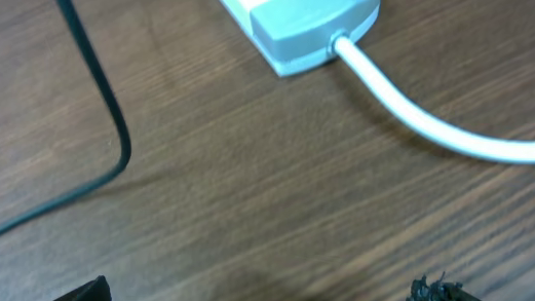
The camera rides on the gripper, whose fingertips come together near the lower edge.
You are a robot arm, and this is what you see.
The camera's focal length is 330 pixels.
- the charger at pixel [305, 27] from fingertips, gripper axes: 0.6 inches right, 2.7 inches up, 3.7 inches forward
